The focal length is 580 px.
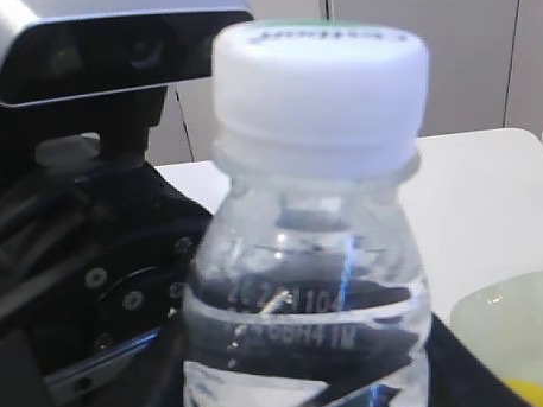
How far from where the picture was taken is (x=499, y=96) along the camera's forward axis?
54.05 inches

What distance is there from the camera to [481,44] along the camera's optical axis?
1.304 meters

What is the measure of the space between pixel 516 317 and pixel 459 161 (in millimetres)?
293

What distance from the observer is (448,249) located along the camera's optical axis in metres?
0.585

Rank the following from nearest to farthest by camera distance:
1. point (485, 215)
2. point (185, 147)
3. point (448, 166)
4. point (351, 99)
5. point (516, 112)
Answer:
point (351, 99) < point (485, 215) < point (448, 166) < point (516, 112) < point (185, 147)

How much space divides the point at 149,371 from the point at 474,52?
4.485 feet

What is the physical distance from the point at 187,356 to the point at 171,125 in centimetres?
140.3

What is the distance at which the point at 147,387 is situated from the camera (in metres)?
0.087

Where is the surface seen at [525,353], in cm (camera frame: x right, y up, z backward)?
(20.2, -11.9, -45.6)

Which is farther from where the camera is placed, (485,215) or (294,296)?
(485,215)

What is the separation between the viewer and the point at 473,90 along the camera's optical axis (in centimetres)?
136.5

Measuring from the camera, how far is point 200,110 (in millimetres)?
1437

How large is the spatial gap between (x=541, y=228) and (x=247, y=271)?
0.581 m

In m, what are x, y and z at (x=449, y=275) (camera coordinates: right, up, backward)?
(0.172, -0.070, -0.555)

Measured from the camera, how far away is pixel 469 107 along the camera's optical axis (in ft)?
4.554

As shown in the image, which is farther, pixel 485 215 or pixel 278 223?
pixel 485 215

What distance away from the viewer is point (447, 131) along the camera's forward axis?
1425 mm

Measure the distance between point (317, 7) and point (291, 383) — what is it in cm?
127.6

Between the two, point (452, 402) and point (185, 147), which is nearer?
point (452, 402)

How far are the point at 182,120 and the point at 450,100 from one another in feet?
2.150

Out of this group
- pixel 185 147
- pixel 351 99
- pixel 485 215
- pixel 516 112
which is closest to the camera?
pixel 351 99

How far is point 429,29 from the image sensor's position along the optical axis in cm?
128.8

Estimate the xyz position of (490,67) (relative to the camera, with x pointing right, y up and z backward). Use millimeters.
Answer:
(508, 318, -1332)
